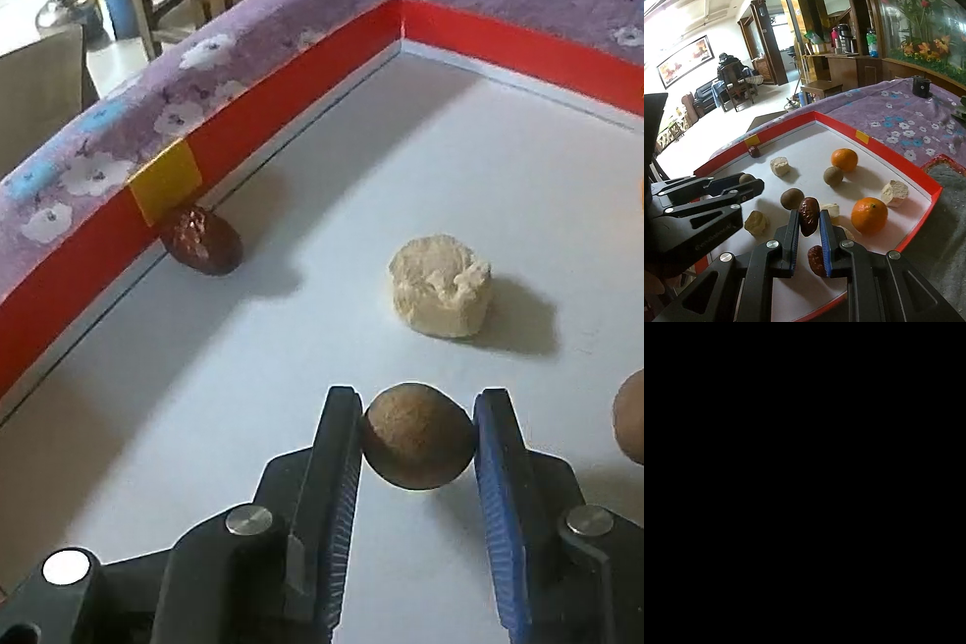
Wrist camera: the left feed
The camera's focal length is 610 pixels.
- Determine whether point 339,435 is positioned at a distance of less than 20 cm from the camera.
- yes
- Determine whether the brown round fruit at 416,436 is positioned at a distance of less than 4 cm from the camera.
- no
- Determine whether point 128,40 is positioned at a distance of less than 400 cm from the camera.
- yes
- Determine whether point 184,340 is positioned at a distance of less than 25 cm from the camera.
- yes
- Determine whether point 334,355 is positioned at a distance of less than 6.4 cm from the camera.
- no
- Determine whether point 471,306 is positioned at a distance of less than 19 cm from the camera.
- yes
